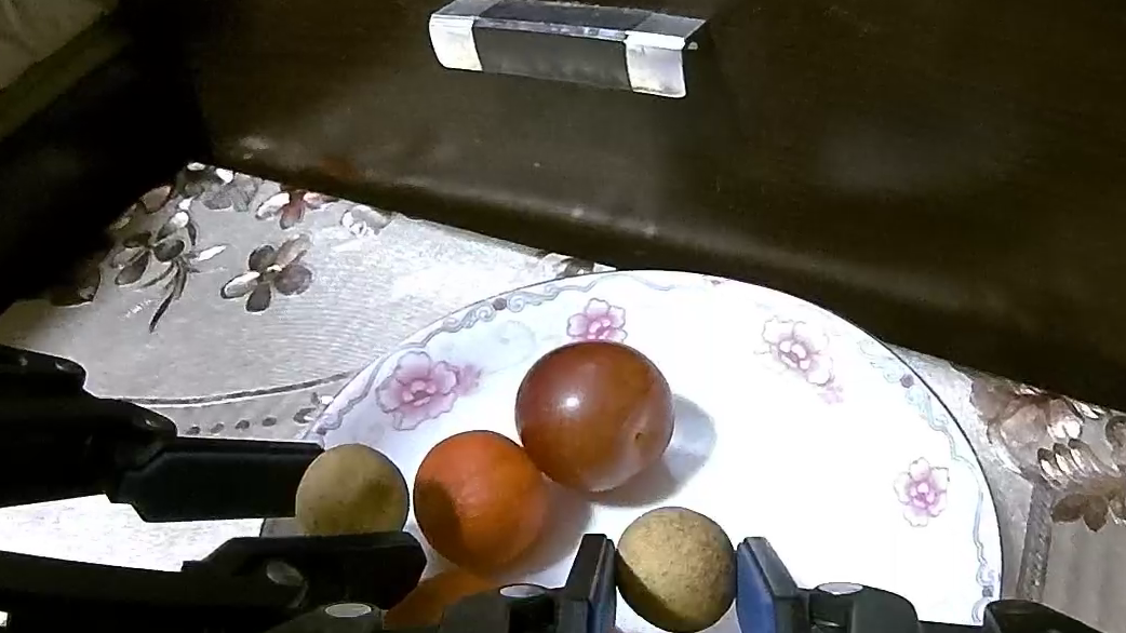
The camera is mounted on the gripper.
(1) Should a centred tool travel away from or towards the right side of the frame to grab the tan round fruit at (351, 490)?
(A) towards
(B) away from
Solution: (B)
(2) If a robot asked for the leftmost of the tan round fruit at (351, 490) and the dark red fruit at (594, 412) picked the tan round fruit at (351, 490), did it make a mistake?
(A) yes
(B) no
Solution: (B)
